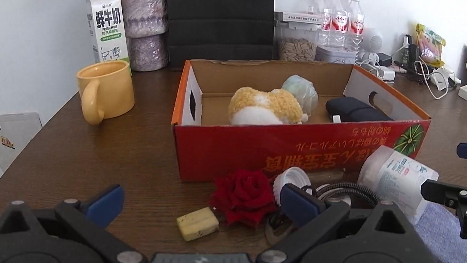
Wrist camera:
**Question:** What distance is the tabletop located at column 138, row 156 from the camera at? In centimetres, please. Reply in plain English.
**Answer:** I'd estimate 30.0 cm.

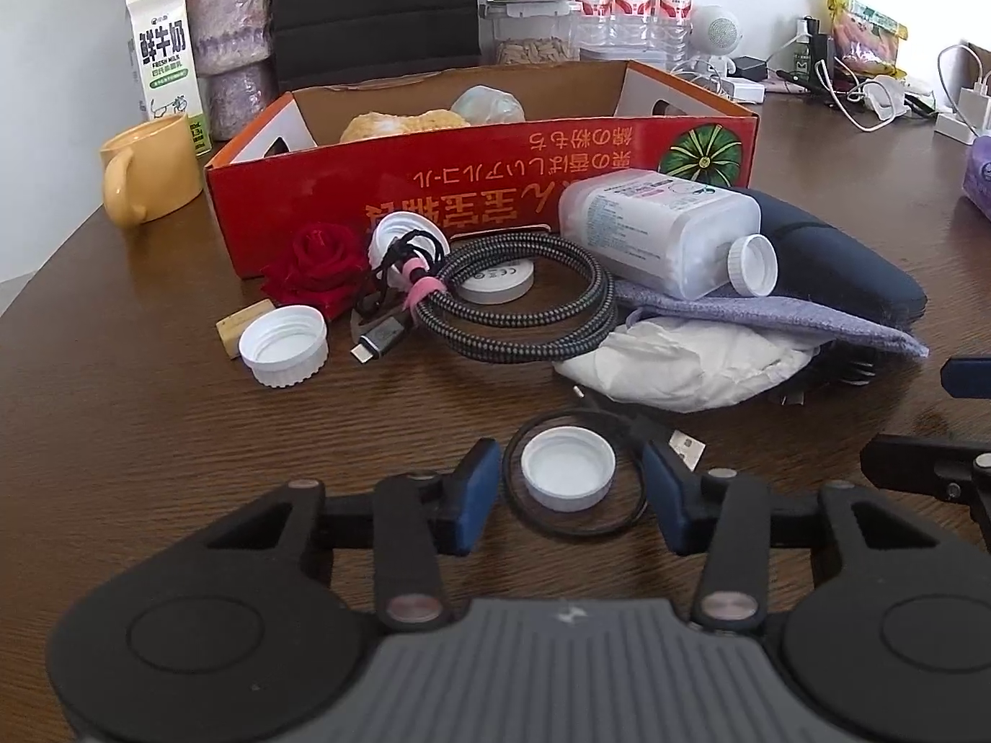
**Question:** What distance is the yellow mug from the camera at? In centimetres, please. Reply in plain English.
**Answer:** I'd estimate 33.3 cm.

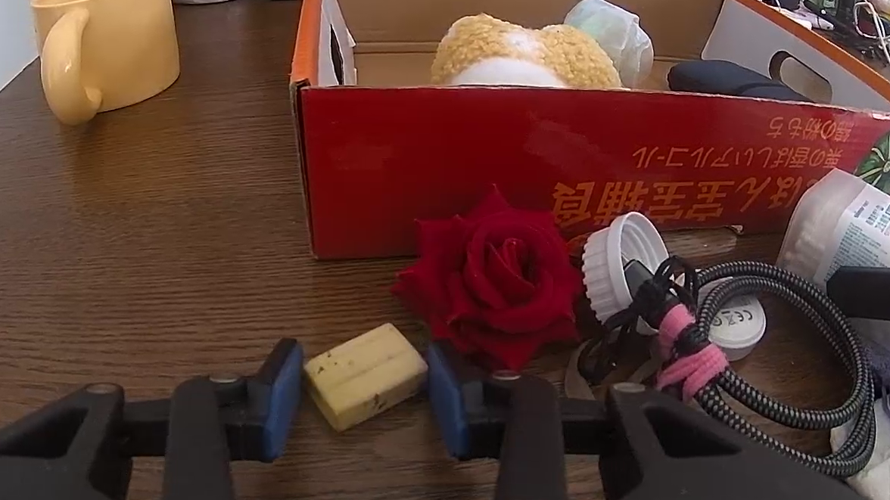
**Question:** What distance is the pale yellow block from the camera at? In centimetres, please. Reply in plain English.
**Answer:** I'd estimate 15.4 cm.

